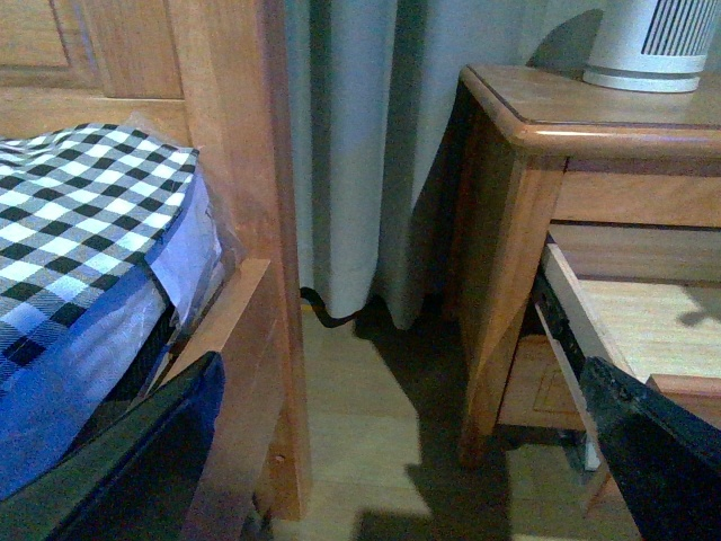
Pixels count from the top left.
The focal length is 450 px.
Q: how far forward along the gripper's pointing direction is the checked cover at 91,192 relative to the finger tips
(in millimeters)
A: The checked cover at 91,192: 173 millimeters.
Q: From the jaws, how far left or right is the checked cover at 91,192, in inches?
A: 6.5 inches left.
